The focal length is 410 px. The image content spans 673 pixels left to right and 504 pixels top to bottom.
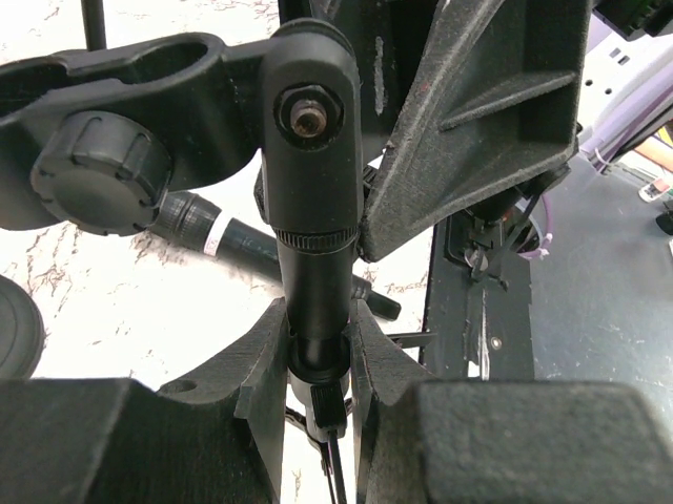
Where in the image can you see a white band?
(215, 227)

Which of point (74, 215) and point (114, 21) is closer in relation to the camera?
point (74, 215)

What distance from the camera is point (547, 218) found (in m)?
0.566

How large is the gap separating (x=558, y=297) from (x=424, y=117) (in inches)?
18.34

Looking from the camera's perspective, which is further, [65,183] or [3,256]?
[3,256]

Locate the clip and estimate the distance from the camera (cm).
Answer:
(147, 95), 6.5 cm

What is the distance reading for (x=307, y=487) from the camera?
28.1 cm

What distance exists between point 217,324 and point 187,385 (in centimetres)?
25.6

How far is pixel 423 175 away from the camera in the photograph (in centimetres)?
10.4

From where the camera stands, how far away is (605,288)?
533 mm

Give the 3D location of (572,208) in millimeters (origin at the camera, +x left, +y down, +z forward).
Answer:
(-348, -73, 611)

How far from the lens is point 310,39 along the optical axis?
6.4 centimetres

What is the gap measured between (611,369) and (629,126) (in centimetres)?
44.8

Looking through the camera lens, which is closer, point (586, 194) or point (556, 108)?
point (556, 108)

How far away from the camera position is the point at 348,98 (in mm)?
67

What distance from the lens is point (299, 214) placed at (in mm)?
81

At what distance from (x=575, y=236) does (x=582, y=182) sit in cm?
14.8

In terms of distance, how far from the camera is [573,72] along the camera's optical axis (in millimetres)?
114

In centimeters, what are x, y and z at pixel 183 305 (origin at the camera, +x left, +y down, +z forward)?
(12.1, 3.7, 31.8)
